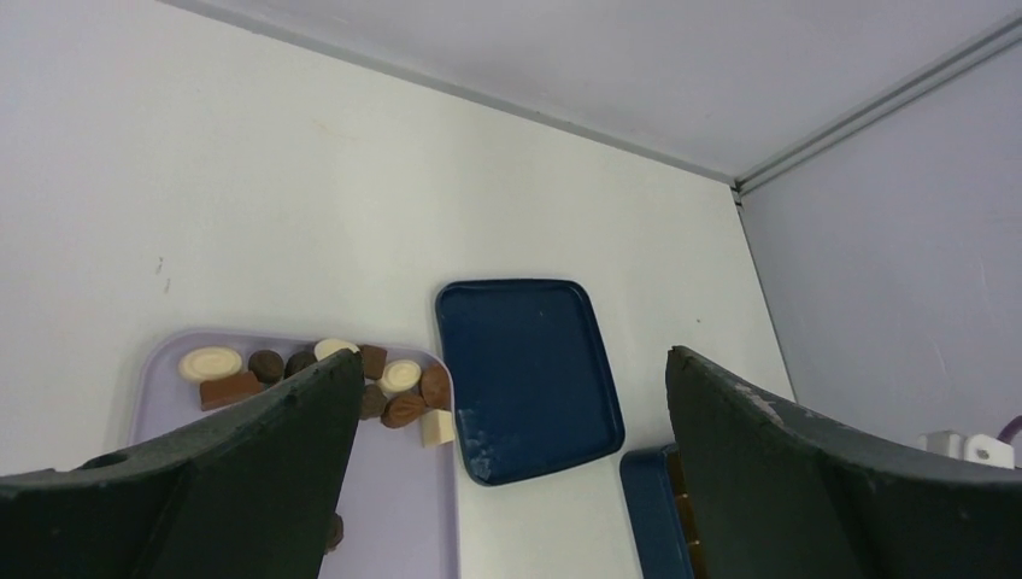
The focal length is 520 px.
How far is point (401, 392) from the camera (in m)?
0.423
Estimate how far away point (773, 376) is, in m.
0.743
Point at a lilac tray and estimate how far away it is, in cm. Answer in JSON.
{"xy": [399, 503], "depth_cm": 39.5}
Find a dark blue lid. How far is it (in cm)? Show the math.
Pixel: (538, 413)
Endpoints: (506, 280), (550, 472)
Apparent size = √((550 - 506)² + (472 - 280)²) = 197 px
Actual size ≈ 18.8 cm
Distance = focal length × actual size / apparent size = 520 × 18.8 / 197 = 49.6 cm
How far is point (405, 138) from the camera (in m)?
0.525
